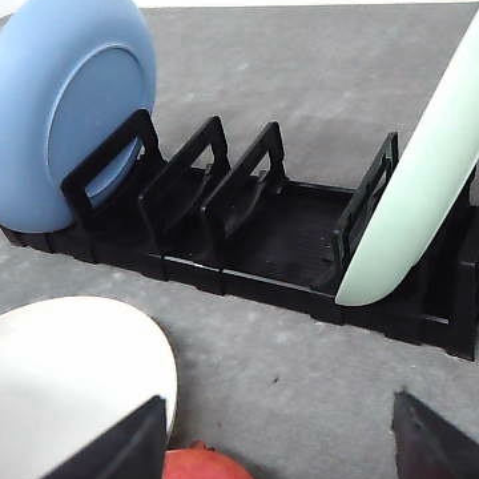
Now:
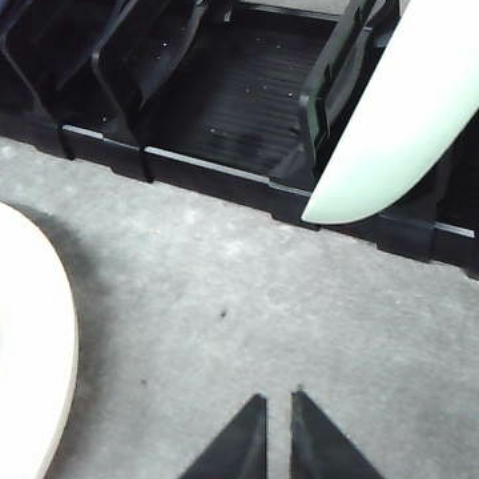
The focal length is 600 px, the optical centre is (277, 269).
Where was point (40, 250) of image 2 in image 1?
[151, 333]
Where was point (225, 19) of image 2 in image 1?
[277, 192]
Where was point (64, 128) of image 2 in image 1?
[165, 258]
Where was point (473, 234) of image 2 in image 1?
[447, 322]
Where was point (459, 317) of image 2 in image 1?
[442, 379]
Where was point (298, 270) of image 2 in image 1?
[329, 351]
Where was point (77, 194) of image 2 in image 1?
[170, 303]
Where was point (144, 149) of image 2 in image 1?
[222, 271]
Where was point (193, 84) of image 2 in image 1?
[254, 232]
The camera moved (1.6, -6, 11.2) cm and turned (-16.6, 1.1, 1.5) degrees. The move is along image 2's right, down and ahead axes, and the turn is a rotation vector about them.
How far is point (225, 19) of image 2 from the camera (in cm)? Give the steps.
Match in image 1: (277, 192)
Lens distortion: small
With the camera's turn undone = (277, 192) rotated by (16.6, -1.1, -1.5) degrees = (260, 3)
Shift in x = 260 − 225 = 35 px
Pixels from centre = 260 − 277 = -17 px
Depth = (focal length × move right − pixels from centre × move ahead) ÷ shift = (600 × 1.6 − (-17) × 11.2) ÷ 35 = (960 − (-190.4)) ÷ 35 = 1150.4 ÷ 35 = 32.9 cm
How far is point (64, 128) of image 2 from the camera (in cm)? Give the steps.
Match in image 1: (165, 258)
Lens distortion: small
With the camera's turn undone = (165, 258) rotated by (16.6, -1.1, -1.5) degrees = (145, 81)
Shift in x = 145 − 64 = 81 px
Pixels from centre = 145 − 277 = -132 px
Depth = (focal length × move right − pixels from centre × move ahead) ÷ shift = (600 × 1.6 − (-132) × 11.2) ÷ 81 = (960 − (-1478.4)) ÷ 81 = 2438.4 ÷ 81 = 30.1 cm
